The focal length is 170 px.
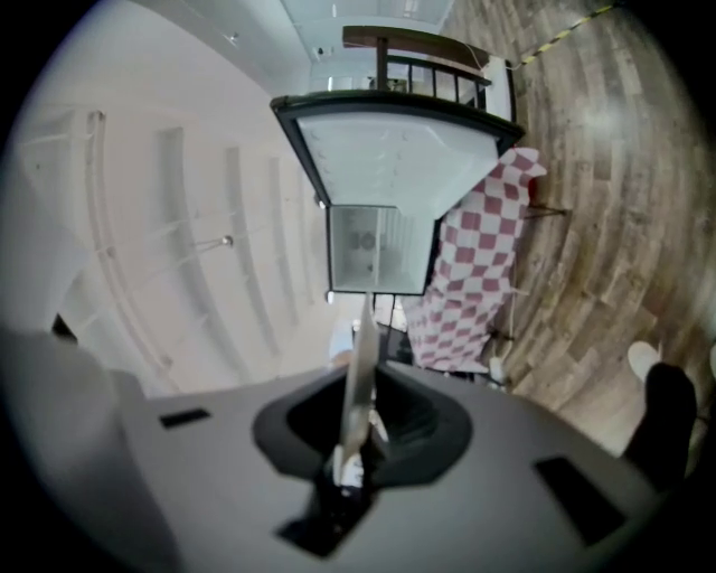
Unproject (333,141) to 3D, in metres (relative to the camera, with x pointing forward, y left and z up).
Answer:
(0.283, 0.056, 0.292)

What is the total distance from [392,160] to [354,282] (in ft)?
1.871

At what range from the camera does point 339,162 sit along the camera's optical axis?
0.356 m

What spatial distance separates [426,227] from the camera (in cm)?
68.1

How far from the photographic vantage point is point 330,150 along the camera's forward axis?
0.311 metres

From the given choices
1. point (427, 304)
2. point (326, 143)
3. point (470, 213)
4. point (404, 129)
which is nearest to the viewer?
point (404, 129)

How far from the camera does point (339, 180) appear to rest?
0.436 m

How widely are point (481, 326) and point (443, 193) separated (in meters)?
0.703

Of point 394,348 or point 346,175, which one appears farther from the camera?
point 394,348

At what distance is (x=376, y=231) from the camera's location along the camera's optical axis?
2.783ft

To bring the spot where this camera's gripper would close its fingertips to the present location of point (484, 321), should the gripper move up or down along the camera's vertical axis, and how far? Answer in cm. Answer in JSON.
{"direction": "down", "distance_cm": 14.1}

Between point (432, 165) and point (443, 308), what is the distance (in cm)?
57.0

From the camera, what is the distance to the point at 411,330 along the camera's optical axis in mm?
1045

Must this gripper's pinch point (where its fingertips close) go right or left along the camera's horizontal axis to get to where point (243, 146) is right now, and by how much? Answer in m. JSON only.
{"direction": "left", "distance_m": 2.132}

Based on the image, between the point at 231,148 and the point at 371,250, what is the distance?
133.57 inches

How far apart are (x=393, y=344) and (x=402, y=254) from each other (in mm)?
857

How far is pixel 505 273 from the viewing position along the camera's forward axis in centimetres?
63.2

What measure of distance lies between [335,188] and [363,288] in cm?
44.6

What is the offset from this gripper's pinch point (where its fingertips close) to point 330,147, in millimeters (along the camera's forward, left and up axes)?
(193, 59, 345)

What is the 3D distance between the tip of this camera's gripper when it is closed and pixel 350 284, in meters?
0.697

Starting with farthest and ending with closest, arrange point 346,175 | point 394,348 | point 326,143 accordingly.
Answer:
point 394,348
point 346,175
point 326,143

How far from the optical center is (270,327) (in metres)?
3.485

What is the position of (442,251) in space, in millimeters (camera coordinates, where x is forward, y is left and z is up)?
(651, -335, 135)

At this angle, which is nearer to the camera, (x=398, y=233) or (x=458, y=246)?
(x=458, y=246)

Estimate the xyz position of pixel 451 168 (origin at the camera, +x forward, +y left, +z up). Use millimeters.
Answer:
(317, -207, 266)

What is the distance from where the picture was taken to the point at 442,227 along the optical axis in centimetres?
64.3
